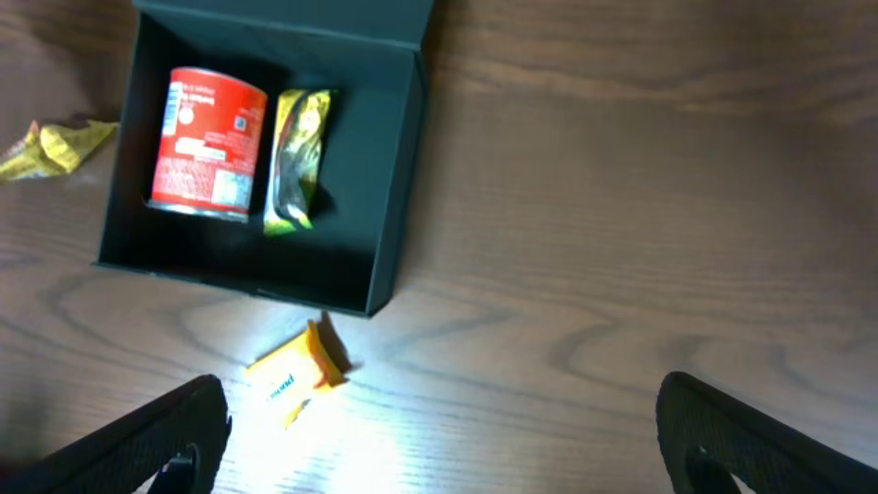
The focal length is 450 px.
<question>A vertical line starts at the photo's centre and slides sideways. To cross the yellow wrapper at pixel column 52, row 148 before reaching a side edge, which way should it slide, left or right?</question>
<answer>left</answer>
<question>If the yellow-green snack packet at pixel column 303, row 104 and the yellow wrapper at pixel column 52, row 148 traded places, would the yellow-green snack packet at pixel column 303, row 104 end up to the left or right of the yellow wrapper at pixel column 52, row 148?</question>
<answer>left</answer>
